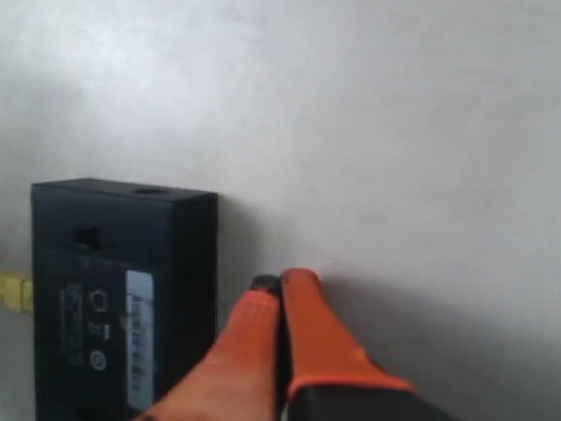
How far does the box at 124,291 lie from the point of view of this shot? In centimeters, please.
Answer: 12.3
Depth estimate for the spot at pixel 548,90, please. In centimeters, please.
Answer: 10.4
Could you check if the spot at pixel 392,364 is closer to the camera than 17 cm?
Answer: yes
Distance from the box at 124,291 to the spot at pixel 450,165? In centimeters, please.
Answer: 8.6
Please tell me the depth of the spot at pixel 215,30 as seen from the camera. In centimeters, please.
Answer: 13.4
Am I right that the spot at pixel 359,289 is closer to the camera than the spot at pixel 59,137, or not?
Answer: yes
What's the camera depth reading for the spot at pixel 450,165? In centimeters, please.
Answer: 11.4
